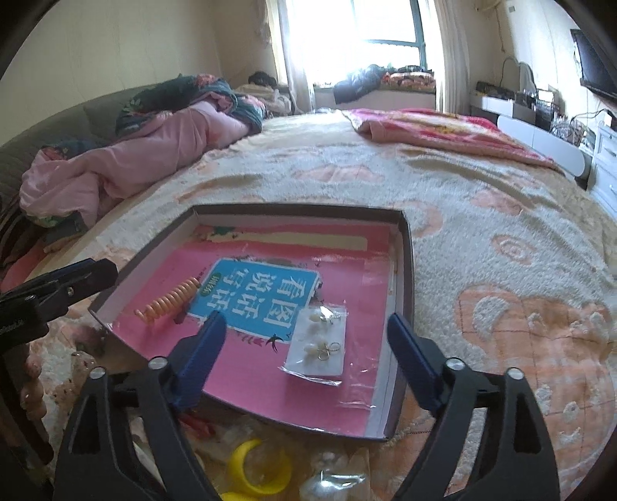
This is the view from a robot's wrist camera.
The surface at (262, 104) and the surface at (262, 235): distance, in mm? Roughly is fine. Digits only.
1211
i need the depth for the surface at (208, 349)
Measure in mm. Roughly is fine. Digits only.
87
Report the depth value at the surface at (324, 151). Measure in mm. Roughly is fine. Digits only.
567
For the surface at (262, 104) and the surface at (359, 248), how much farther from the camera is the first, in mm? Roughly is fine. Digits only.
898
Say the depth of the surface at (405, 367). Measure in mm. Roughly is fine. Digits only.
85
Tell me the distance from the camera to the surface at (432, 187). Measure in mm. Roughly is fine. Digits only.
369
